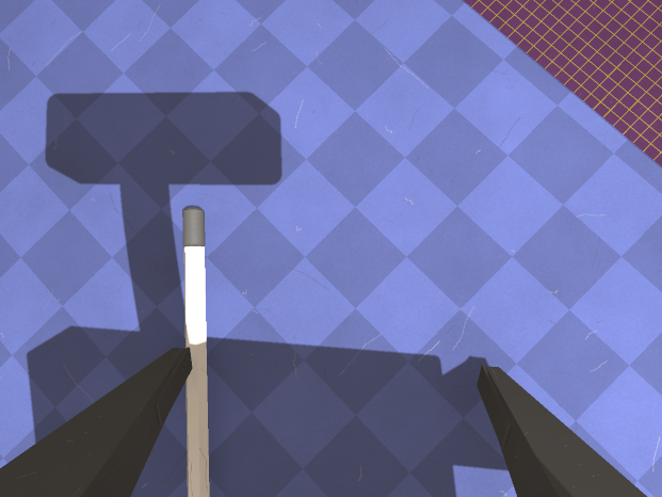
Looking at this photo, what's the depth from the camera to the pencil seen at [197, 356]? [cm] 14.3cm
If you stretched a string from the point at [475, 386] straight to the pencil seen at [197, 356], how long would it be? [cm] 9.8cm
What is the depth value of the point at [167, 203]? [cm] 15.7cm
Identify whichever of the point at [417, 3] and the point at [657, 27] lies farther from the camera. the point at [657, 27]
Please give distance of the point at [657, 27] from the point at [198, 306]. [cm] 114.4cm
